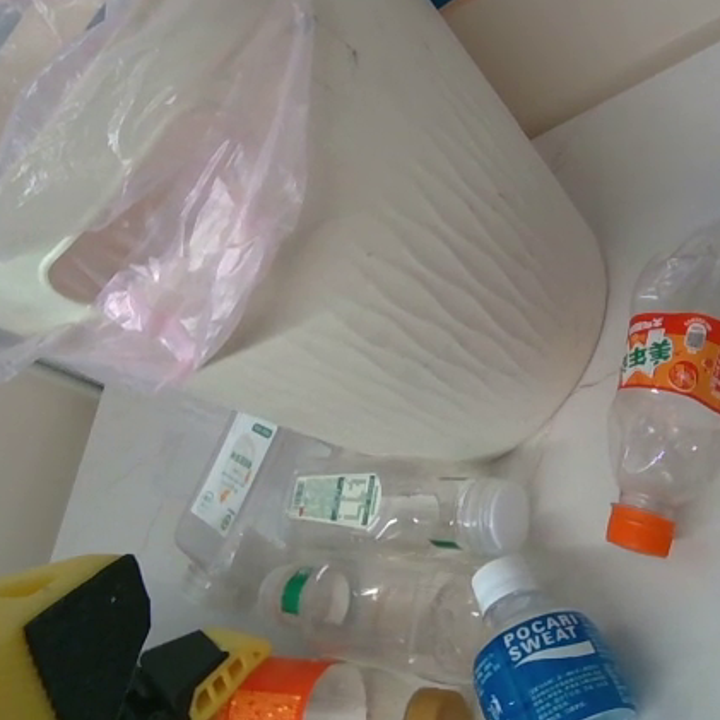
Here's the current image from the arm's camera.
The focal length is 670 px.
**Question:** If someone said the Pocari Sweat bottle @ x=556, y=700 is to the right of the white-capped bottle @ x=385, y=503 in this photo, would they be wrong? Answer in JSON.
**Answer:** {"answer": "no"}

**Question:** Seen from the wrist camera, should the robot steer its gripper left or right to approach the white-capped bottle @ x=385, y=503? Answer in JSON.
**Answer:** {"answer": "left"}

